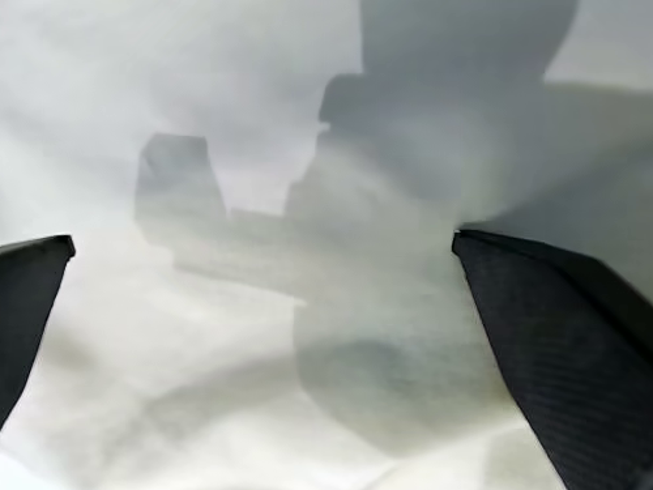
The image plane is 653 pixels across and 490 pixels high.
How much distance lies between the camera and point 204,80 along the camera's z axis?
10.9 centimetres

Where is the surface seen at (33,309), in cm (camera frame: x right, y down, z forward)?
(-6.4, 1.4, 8.2)

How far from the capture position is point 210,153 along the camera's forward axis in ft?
0.38

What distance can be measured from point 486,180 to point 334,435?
0.08 m

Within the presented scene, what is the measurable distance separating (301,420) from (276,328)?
30mm

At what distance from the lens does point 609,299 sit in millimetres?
63

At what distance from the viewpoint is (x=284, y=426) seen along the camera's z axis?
0.13 meters

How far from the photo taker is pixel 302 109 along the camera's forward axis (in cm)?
10.3

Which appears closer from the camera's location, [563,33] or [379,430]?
[563,33]

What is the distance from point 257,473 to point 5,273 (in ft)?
0.33

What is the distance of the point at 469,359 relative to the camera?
0.10 meters

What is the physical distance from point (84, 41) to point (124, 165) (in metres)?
0.04

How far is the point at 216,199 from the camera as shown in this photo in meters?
0.12

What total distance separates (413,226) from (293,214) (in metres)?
0.03

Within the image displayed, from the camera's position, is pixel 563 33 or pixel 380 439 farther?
pixel 380 439

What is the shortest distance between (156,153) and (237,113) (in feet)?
0.10

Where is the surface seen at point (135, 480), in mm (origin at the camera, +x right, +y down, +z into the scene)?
(-72, 89, 145)

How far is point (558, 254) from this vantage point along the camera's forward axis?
0.07 meters

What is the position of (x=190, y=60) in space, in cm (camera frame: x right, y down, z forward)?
(-3.9, -5.3, 10.9)

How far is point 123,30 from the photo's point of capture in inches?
4.50
